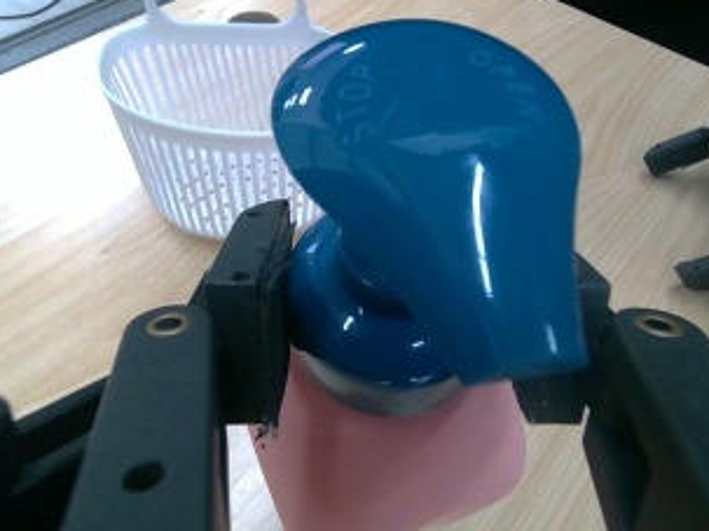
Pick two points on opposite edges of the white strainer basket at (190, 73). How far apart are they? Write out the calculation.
True size ~ 12.3 cm
Opposite edges: (215, 24), (215, 237)
Size in pixels = 237 - 24 = 213 px
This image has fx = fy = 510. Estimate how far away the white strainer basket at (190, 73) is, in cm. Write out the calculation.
Depth = focal length * true size / size in pixels = 510 * 12.3 / 213 = 29.5 cm
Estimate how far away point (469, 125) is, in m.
0.064
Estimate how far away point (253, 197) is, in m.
0.276
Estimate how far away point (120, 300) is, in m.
0.289
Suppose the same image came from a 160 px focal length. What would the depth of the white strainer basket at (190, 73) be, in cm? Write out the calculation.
Depth = focal length * true size / size in pixels = 160 * 12.3 / 213 = 9.2 cm
